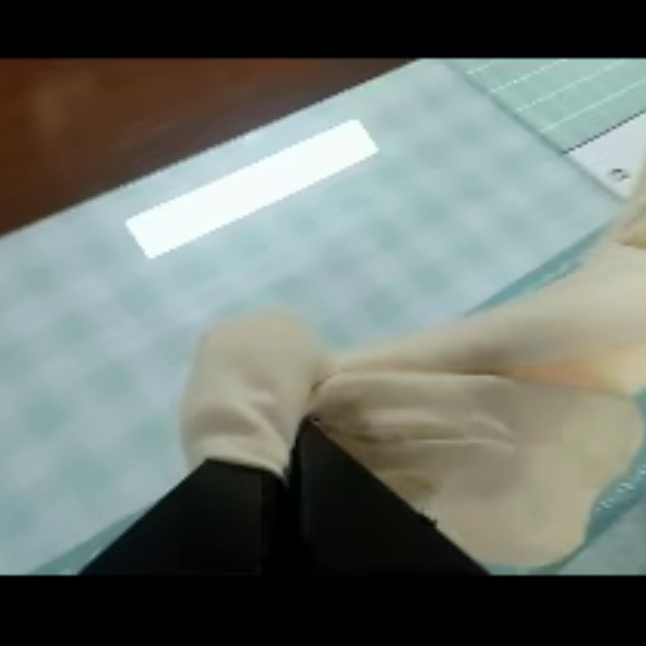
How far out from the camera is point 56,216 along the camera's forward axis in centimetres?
84.9

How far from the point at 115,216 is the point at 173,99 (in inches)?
8.58

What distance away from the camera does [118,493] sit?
27.05 inches

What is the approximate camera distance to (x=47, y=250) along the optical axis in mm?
822

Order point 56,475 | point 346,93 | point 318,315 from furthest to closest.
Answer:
point 346,93 > point 318,315 > point 56,475

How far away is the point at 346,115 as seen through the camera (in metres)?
1.016

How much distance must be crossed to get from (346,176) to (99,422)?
44.6 cm

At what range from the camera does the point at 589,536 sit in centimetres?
73.3

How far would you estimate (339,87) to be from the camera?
104.9 cm

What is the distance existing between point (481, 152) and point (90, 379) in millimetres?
600

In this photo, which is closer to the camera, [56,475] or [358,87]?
[56,475]

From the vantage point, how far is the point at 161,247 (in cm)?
84.8

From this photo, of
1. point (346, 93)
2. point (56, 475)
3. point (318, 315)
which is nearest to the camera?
point (56, 475)

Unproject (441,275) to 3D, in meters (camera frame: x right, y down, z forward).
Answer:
(0.141, -0.057, 0.889)

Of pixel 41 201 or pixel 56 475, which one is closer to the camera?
pixel 56 475

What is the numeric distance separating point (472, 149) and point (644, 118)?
0.285m

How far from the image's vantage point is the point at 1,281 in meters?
0.790

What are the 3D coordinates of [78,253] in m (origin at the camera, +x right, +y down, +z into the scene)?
(-0.276, -0.078, 0.826)

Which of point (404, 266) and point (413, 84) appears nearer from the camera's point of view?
point (404, 266)

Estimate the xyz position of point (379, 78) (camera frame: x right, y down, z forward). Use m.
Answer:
(0.081, -0.351, 1.065)

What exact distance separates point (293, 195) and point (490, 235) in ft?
0.826

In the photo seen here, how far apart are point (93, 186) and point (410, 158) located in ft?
1.346

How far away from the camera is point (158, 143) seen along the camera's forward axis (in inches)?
36.90
